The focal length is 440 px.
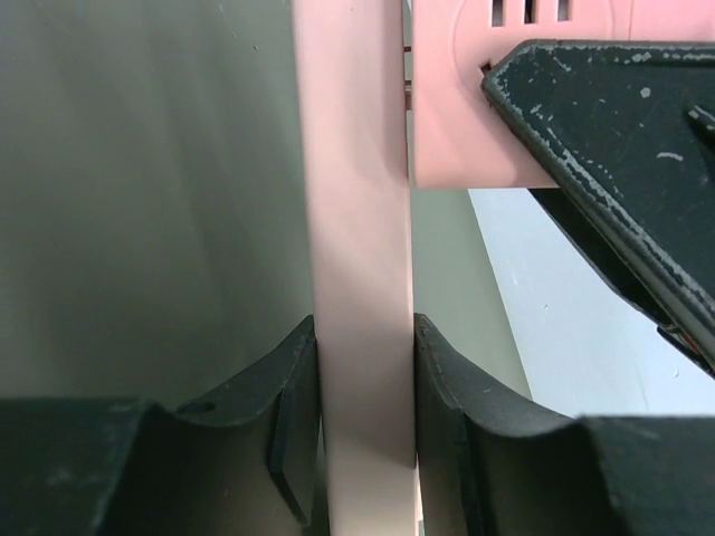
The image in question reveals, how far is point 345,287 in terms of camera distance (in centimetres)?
11.3

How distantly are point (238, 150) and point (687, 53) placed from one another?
12.9cm

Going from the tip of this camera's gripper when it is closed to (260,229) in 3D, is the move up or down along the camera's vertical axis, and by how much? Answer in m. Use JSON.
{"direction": "up", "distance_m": 0.033}

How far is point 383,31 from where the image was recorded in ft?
0.32

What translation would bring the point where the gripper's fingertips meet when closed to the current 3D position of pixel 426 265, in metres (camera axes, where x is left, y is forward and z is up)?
(-0.040, 0.138, 0.021)

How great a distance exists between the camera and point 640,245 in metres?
0.08

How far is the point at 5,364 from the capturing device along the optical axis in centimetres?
8.7

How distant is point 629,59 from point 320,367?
0.10 metres

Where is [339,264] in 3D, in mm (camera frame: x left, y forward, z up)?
(6, 112, 1)

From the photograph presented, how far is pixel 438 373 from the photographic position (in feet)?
0.31

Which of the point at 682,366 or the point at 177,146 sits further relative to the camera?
the point at 682,366

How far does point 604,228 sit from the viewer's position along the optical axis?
0.09m

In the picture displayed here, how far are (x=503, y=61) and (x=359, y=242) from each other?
0.05 metres

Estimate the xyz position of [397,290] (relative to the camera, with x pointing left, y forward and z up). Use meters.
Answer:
(-0.009, 0.113, -0.006)

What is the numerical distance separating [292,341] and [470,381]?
4.9cm

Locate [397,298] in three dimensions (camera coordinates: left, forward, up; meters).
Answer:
(-0.009, 0.114, -0.008)

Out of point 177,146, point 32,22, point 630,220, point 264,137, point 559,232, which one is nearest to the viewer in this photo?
point 630,220

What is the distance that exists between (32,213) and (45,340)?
0.093 feet

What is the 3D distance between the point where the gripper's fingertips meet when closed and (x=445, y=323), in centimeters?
16.2

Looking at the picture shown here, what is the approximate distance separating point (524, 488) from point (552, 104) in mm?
69

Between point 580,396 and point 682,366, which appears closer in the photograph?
point 682,366

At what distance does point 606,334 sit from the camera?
0.48 metres

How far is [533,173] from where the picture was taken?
9.3cm

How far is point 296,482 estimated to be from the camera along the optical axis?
0.306ft

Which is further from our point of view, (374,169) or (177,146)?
(177,146)

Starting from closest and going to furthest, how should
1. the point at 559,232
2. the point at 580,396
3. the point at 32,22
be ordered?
the point at 32,22 < the point at 559,232 < the point at 580,396

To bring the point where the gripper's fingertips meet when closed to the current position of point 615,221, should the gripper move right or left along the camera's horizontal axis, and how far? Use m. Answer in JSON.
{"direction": "right", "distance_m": 0.047}
